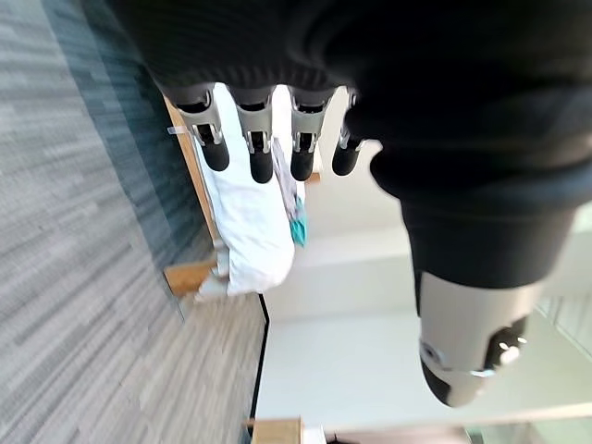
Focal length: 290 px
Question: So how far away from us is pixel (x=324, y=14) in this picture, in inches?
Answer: approximately 2.3 inches

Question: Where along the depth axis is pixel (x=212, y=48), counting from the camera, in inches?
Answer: approximately 2.9 inches

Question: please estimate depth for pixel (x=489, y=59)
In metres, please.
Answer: approximately 0.051 metres

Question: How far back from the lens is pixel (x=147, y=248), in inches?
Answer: approximately 45.1 inches

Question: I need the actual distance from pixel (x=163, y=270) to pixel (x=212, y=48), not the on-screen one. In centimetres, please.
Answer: approximately 129.9 centimetres

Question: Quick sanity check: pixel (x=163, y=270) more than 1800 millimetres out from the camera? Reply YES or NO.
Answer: NO

